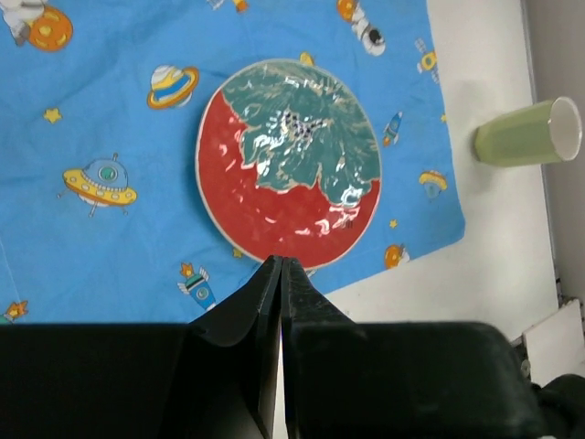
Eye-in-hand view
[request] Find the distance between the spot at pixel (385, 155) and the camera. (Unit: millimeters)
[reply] 450 mm
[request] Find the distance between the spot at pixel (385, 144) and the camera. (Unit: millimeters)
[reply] 450 mm
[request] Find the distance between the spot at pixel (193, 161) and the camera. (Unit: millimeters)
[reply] 333 mm
